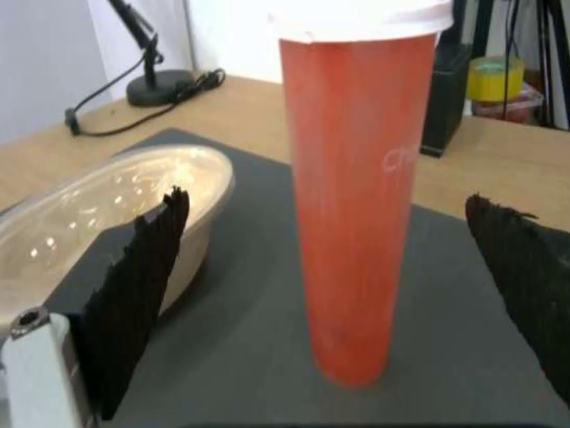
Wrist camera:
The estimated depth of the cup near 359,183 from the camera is 16 centimetres.
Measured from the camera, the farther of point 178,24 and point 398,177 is point 178,24.
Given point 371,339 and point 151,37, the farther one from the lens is point 151,37.
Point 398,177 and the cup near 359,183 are 2 centimetres apart.
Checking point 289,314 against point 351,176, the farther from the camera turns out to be point 289,314.
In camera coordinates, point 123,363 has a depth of 9 centimetres.
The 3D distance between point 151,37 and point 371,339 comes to 71 centimetres.
